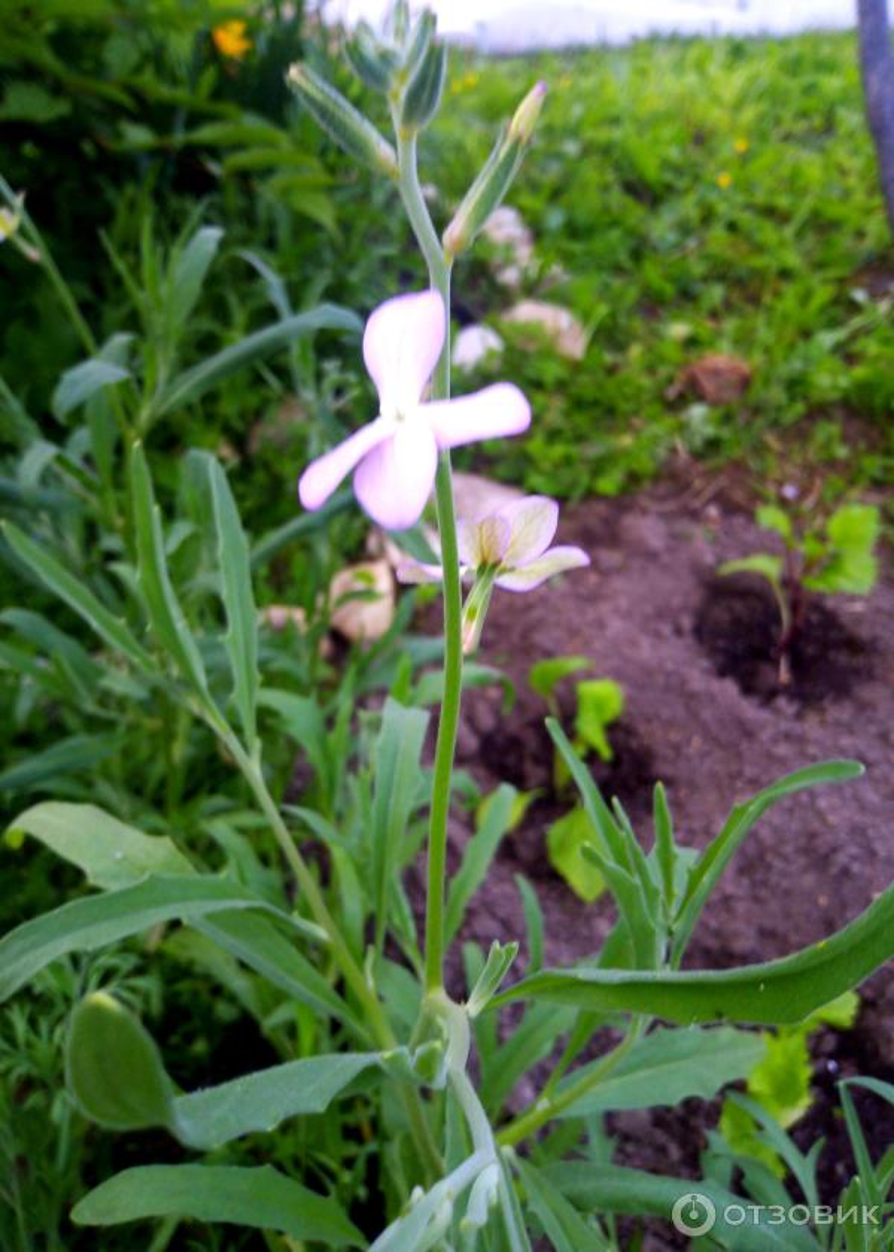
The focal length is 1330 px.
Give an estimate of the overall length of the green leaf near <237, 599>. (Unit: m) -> Estimated 0.047 meters.
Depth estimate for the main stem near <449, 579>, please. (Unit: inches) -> It's about 6.2 inches away.
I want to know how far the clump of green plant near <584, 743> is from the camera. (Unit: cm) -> 34.3 centimeters or so.
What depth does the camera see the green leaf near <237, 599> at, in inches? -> Estimated at 8.5 inches.
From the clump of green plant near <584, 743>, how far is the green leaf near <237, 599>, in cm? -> roughly 14.8 centimeters
